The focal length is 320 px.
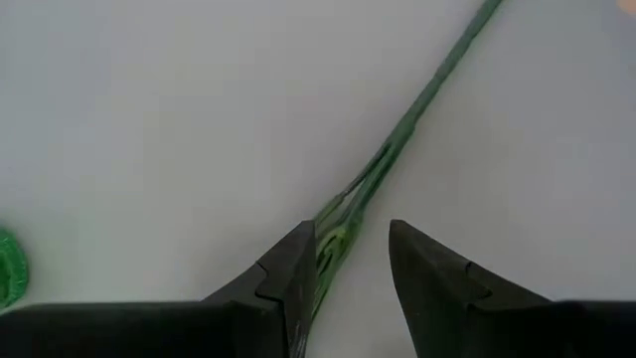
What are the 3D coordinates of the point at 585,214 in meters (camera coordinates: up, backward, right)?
(-0.012, -0.116, 0.096)

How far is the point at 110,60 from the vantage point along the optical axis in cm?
15.4

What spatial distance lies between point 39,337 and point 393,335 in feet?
0.439

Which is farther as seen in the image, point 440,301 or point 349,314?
point 349,314

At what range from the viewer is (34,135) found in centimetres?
17.4

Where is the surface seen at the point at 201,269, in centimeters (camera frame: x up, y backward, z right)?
(-4.4, -16.1, -6.1)

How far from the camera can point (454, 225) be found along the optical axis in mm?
128

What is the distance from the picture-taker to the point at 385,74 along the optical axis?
0.125 meters

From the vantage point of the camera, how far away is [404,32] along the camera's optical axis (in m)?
0.121

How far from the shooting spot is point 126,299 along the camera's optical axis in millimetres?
177

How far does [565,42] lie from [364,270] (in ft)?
0.370

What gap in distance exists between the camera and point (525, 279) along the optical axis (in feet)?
0.409

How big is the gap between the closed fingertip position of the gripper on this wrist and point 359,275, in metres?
0.040

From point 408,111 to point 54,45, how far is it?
0.178 metres

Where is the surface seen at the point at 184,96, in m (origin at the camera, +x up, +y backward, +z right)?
(0.039, -0.148, -0.064)

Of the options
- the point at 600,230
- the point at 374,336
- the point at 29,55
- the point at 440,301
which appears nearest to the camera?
the point at 440,301

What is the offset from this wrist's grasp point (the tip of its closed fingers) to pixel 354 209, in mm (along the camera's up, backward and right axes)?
(7, -27, 3)

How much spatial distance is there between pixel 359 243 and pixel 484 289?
0.079 m

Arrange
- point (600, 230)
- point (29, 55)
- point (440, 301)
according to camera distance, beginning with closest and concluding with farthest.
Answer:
point (440, 301)
point (600, 230)
point (29, 55)

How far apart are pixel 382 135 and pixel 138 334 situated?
0.110 meters

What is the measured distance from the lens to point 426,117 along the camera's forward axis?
12.4 centimetres

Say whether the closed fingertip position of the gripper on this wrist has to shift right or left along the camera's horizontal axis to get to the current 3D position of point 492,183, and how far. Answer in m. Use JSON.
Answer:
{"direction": "right", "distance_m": 0.054}

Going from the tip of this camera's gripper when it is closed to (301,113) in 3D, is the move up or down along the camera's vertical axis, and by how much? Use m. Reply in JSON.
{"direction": "up", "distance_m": 0.047}

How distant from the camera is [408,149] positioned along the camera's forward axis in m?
0.127

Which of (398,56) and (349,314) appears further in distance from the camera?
(349,314)

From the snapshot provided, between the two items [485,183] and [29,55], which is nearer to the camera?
[485,183]

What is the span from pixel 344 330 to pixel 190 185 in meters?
0.100
